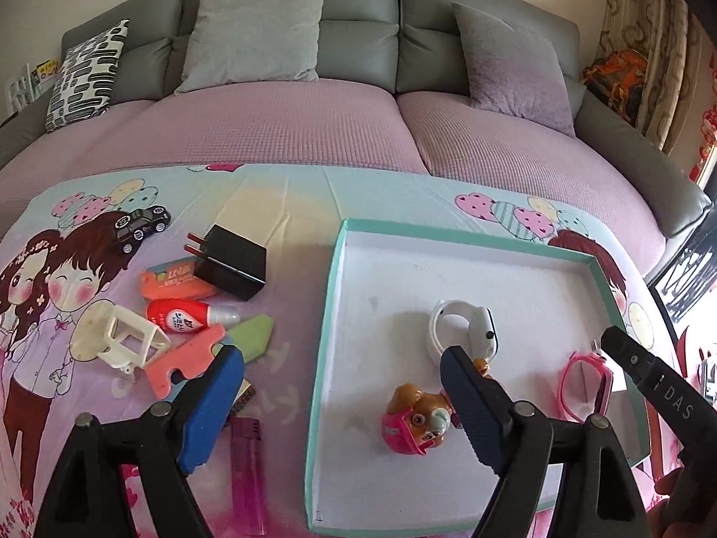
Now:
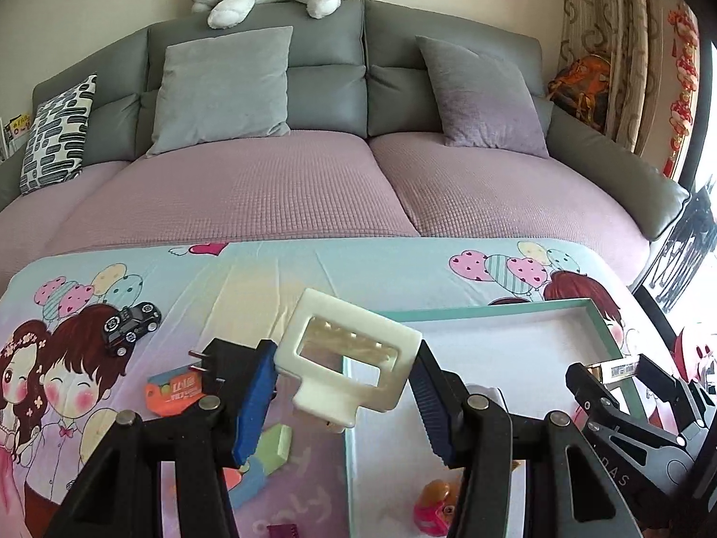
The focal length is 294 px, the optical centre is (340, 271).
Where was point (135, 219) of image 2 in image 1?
[158, 145]
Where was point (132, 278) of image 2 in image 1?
[149, 189]
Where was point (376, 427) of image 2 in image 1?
[356, 332]
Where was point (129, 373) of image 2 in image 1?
[131, 267]
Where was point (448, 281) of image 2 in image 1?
[451, 213]
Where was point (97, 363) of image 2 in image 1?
[103, 260]
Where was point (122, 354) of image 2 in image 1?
[128, 251]
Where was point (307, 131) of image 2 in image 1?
[335, 79]
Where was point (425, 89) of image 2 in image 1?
[456, 53]
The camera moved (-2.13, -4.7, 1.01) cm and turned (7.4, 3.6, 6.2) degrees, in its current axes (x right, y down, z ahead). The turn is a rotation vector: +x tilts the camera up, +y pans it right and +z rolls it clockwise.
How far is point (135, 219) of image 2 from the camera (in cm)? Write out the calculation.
Match in image 1: (158, 145)
Lens distortion: too large to triangulate
Depth ~ 42.1 cm
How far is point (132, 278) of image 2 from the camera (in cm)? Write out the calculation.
Match in image 1: (149, 189)
Lens distortion: too large to triangulate
Depth ~ 30.2 cm
